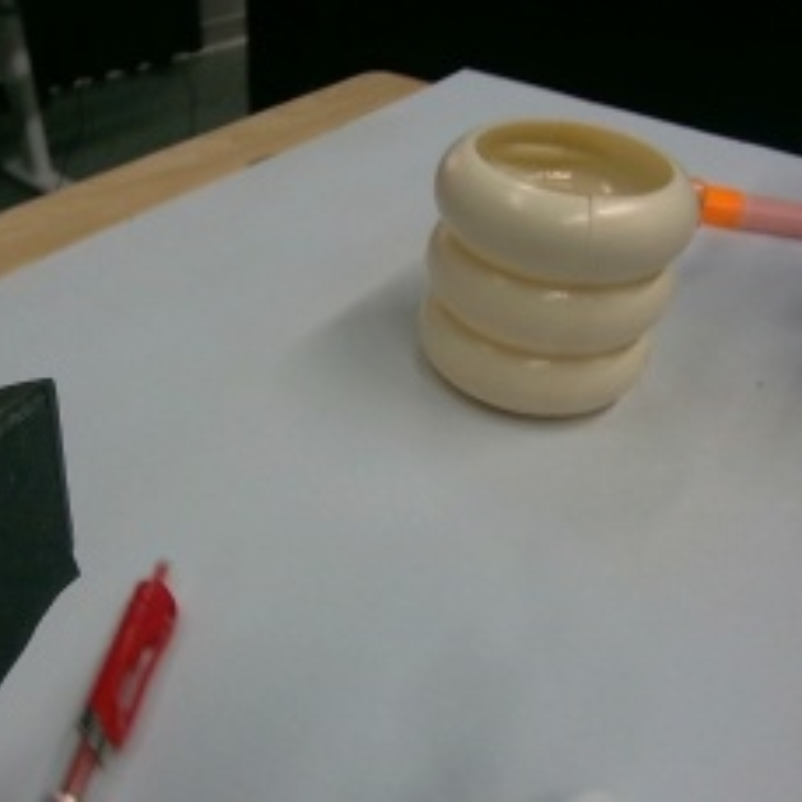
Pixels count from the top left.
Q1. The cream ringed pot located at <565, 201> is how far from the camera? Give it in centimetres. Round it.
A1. Around 27 cm

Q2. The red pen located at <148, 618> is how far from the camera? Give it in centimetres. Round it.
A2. Around 23 cm

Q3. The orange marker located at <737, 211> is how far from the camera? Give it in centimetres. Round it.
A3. Around 48 cm

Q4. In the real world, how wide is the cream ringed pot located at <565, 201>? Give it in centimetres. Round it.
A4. Around 10 cm

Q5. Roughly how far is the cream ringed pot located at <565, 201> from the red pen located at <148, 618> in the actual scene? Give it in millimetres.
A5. Around 195 mm

